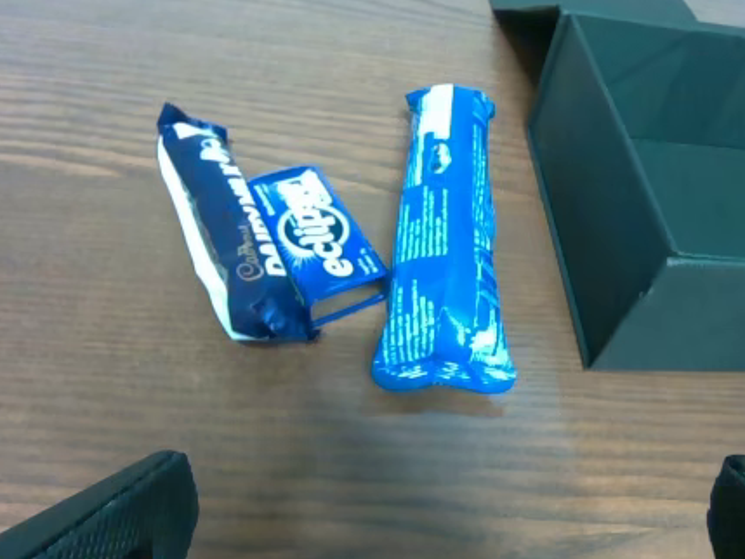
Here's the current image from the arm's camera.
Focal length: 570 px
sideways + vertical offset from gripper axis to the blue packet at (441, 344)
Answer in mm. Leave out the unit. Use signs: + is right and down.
[-2, 46]
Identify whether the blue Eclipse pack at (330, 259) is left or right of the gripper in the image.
left
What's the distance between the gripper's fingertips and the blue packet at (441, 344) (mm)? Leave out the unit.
126
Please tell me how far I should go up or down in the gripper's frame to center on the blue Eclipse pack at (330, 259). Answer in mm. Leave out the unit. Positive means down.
26
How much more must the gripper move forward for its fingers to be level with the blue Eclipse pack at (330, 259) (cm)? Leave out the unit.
15.4
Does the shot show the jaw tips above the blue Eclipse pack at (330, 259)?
no
